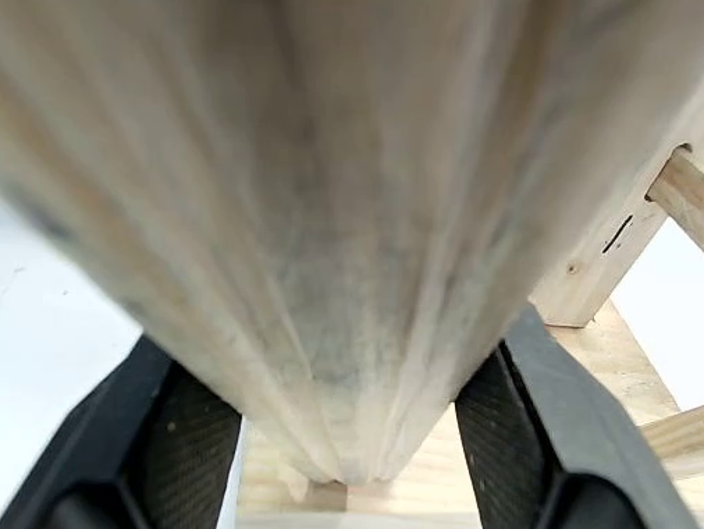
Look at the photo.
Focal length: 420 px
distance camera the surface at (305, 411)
Roughly 0.073 meters.
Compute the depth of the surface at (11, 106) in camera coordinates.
Roughly 0.032 meters.
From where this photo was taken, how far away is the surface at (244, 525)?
Roughly 0.172 meters.
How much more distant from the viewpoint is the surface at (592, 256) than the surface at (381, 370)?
Roughly 0.171 meters.
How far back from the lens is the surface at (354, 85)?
Roughly 0.034 meters.
